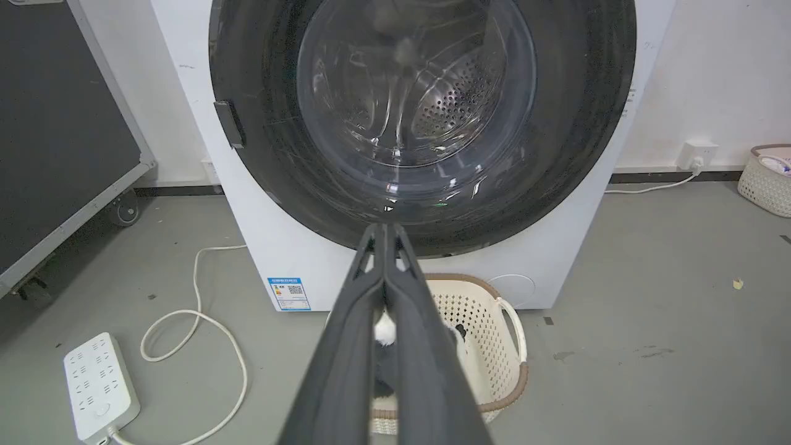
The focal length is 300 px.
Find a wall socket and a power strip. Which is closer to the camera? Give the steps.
Wall socket: at (699, 149), depth ~ 93.4 cm
Power strip: at (105, 405), depth ~ 52.3 cm
Depths: 52.3 < 93.4
Closer: power strip
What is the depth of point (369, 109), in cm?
43.2
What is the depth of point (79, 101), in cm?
78.8
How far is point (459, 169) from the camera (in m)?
0.471
